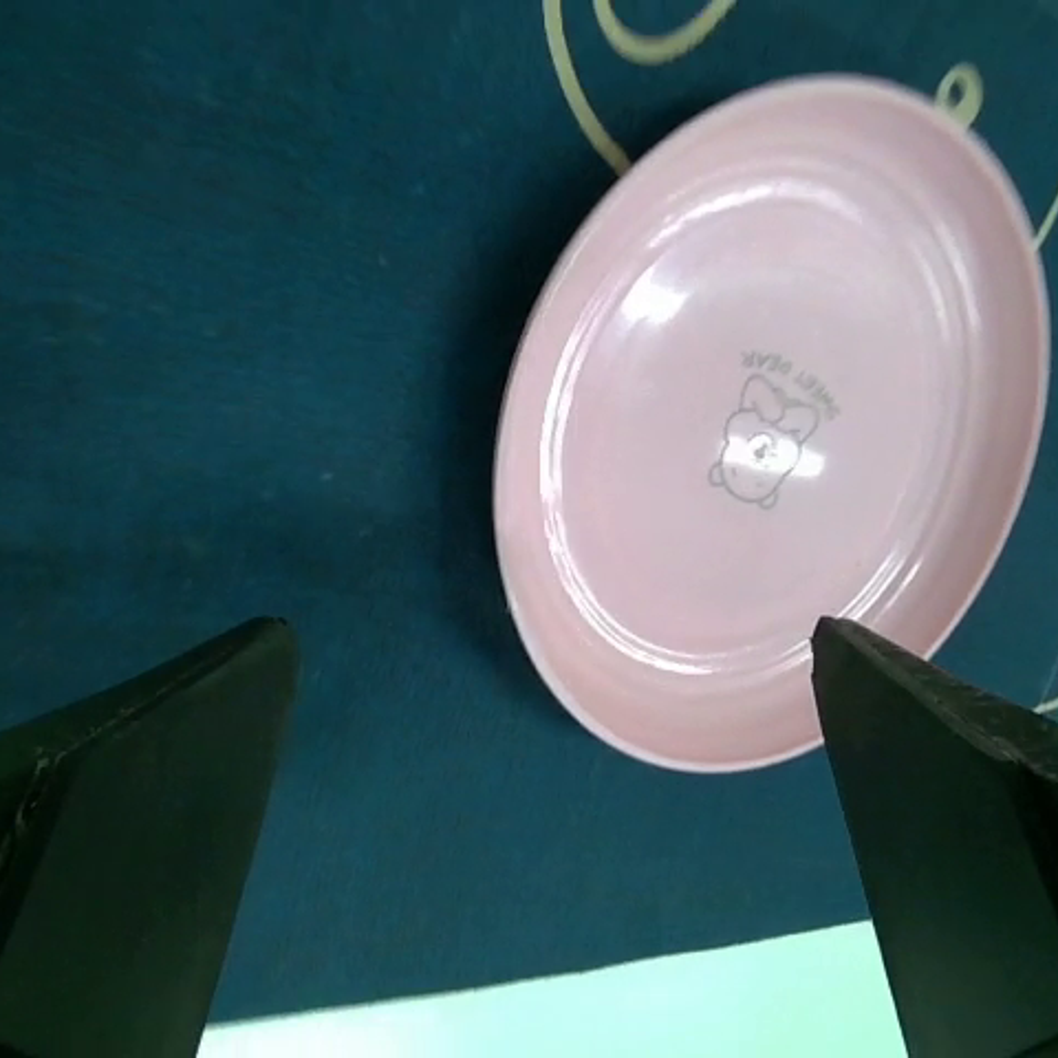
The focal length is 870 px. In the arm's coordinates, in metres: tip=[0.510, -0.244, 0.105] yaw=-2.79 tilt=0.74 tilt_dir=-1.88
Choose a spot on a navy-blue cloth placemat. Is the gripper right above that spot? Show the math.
Navy-blue cloth placemat: pixel (214, 254)
Going straight down, the gripper lands at: (400, 513)
Offset right in the picture ≈ -0.035 m
Offset up in the picture ≈ 0.063 m
Picture right, in the arm's axes = (cos(yaw), sin(yaw)) = (cos(-2.79), sin(-2.79)) = (-0.939, -0.344)
Picture up, in the arm's axes = (-sin(yaw), cos(yaw)) = (0.344, -0.939)
Move = offset right × picture right + offset up × picture up = -0.035 × (-0.939, -0.344) + 0.063 × (0.344, -0.939) = (0.055, -0.047) m
Target = tip + move = (0.510, -0.244) + (0.055, -0.047) = (0.565, -0.291) m
Distance to move = √(0.055² + (-0.047)²) = 0.072 m
Lined up (within 0.02 m)? 0.072 ≥ 0.02, so no
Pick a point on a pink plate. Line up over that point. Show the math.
Pink plate: pixel (772, 417)
Going straight down, the gripper lands at: (400, 513)
Offset right in the picture ≈ 0.116 m
Offset up in the picture ≈ 0.013 m
Picture right, in the arm's axes = (cos(yaw), sin(yaw)) = (cos(-2.79), sin(-2.79)) = (-0.939, -0.344)
Picture up, in the arm's axes = (-sin(yaw), cos(yaw)) = (0.344, -0.939)
Move = offset right × picture right + offset up × picture up = 0.116 × (-0.939, -0.344) + 0.013 × (0.344, -0.939) = (-0.104, -0.052) m
Target = tip + move = (0.510, -0.244) + (-0.104, -0.052) = (0.406, -0.296) m
Distance to move = √((-0.104)² + (-0.052)²) = 0.116 m
Lined up before the move (within 0.02 m)? 0.116 ≥ 0.02, so no
